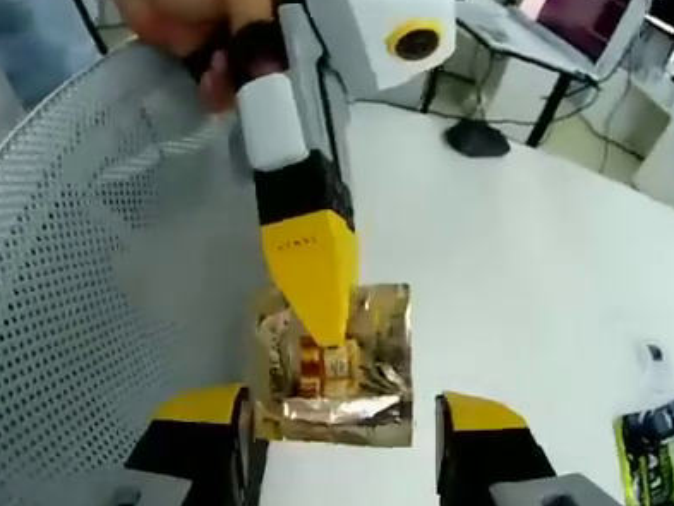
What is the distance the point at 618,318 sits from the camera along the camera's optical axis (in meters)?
0.290

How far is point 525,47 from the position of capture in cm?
48.2

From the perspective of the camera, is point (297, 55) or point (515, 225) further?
point (515, 225)

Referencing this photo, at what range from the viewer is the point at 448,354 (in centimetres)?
24.0

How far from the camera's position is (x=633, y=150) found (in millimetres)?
2556

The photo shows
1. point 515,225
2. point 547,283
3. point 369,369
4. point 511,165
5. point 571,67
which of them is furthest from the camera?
point 571,67

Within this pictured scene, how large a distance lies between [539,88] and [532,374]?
1.912 meters

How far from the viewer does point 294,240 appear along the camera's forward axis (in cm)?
10.8

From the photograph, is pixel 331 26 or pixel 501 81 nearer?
pixel 331 26

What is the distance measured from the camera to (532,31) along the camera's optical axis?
22.88 inches

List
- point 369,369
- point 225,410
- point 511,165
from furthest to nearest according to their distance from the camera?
point 511,165 > point 369,369 > point 225,410

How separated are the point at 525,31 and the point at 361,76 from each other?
0.658 meters

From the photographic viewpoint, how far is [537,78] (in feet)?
5.079

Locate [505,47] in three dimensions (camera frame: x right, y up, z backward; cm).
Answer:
(26.1, 31.2, -45.0)

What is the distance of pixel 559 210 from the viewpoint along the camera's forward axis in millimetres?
392

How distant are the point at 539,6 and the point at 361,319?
0.855 metres

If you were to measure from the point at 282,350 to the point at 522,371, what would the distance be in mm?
206

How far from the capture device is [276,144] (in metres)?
0.107

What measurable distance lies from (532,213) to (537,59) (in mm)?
301

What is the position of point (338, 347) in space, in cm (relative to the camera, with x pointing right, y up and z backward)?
(0.1, -3.0, -11.4)

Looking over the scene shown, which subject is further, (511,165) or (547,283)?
(511,165)

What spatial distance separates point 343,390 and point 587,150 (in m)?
3.215

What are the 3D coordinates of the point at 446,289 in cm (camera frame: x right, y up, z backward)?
(8.7, -2.9, -27.8)
